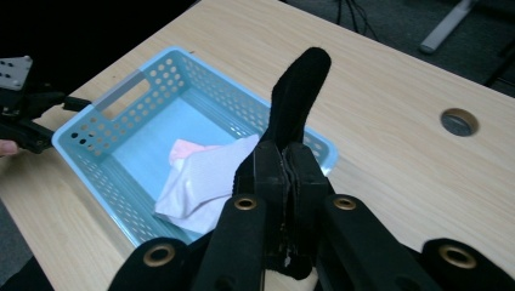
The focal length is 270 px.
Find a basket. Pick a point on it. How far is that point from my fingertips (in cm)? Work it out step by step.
Where the fingertips would meet: at (277, 160), depth ≈ 11.2 cm
Basket: at (103, 124), depth ≈ 36.9 cm
Forward = object depth − fingertip depth = 36.9 − 11.2 = 25.7 cm
Right of the fingertips ≈ -22.4 cm
Down from the fingertips ≈ -3.6 cm
Distance = √(forward² + right² + down²) = √(25.7² + (-22.4)² + (-3.6)²) = 34.3 cm
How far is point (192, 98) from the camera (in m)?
0.440
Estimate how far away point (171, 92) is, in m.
0.430
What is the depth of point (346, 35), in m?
0.479
